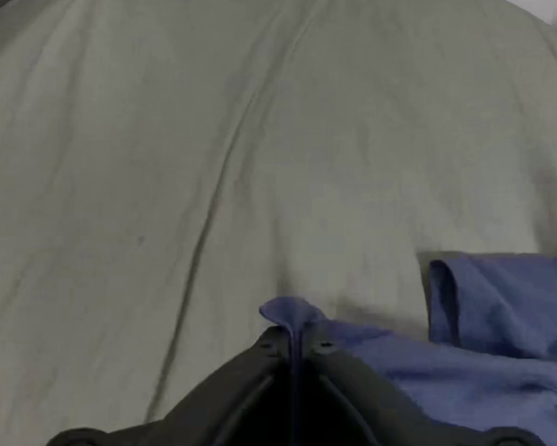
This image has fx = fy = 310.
Say whether point 122,219 sits closer to the lens than point 467,71 does. Answer: yes
Which is the more distant of point 432,217 and point 457,300? Answer: point 432,217
What distance is point 483,69 from the camera at? Answer: 11.5 inches
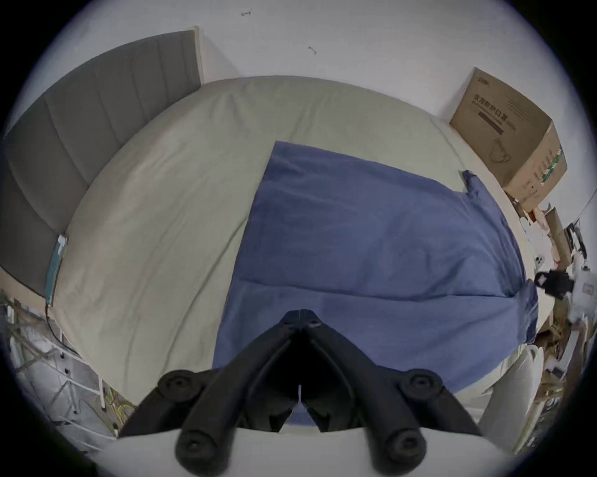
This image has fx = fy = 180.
Say whether point 161,250 sits closer to the lens than point 385,128 does. Answer: yes
Which is the more distant of point 251,198 and point 332,168? Answer: point 332,168
What distance is point 403,351 from the camera at? Answer: 5.5 inches
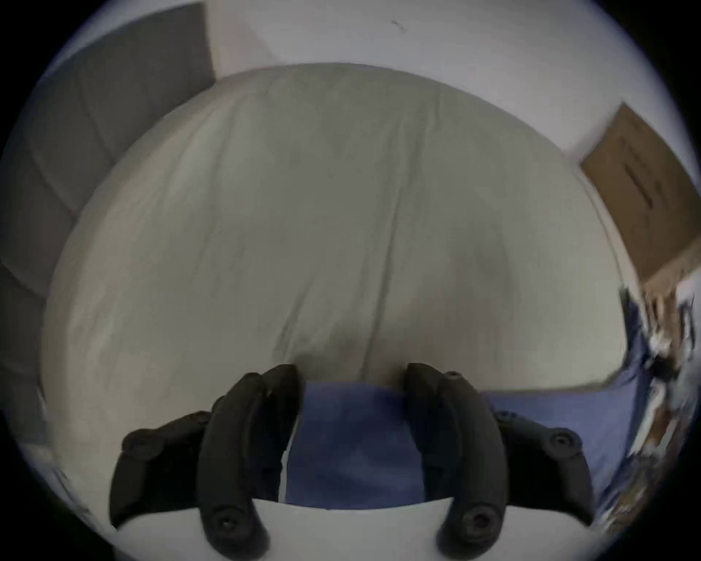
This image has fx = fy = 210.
Say whether point 183,377 sits closer to the lens than point 338,114 does. Answer: yes
Which is the more distant of point 230,221 and point 311,418? Answer: point 230,221
What distance is point 512,389 from the camera at? Answer: 3.5 inches
